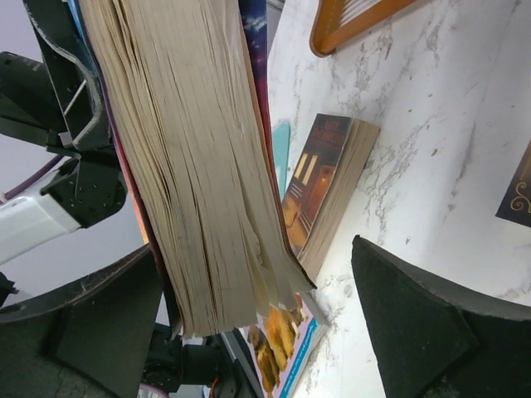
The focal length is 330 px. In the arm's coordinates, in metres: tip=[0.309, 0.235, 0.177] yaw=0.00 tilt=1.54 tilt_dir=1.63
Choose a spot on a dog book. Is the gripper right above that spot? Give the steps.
Dog book: at (284, 337)
Spot straight below the gripper: (478, 301)
Offset right in the picture ~ -0.233 m
Offset up in the picture ~ 0.026 m, ignoring height (the point only appears below the landing spot because of the viewpoint)
Picture right, in the arm's axes = (cos(yaw), sin(yaw)) = (cos(0.00), sin(0.00)) = (1.000, 0.000)
Picture up, in the arm's axes = (-sin(yaw), cos(yaw)) = (0.000, 1.000)
Move = offset right * picture right + offset up * picture up = -0.233 * (1.000, 0.000) + 0.026 * (0.000, 1.000) = (-0.233, 0.026) m
Goal = tip + move = (0.309, 0.235) + (-0.233, 0.026) = (0.076, 0.261) m
Length of the move = sqrt((-0.233)**2 + 0.026**2) = 0.234 m
Lined up (within 0.02 m)? 0.234 >= 0.02, so no
